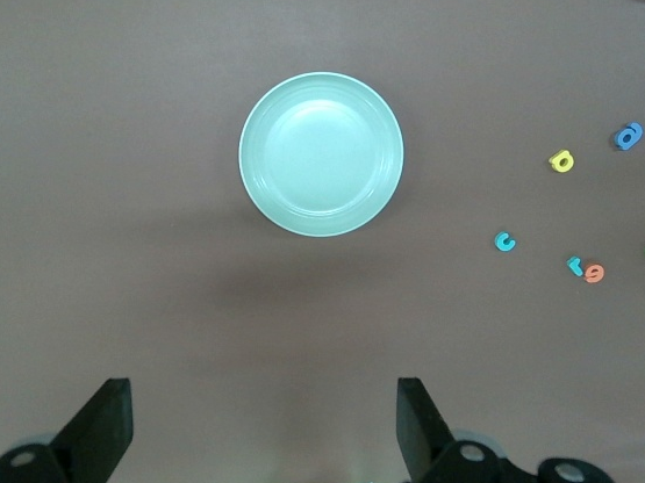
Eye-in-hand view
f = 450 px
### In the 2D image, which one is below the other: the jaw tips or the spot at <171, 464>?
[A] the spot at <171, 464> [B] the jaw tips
A

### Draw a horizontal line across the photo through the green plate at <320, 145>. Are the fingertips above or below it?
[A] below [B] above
A

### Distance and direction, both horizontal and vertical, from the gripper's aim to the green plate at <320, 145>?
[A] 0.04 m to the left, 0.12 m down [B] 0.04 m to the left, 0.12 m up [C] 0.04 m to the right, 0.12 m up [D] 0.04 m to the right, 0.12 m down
C

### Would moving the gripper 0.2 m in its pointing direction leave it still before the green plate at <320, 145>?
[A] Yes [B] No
A

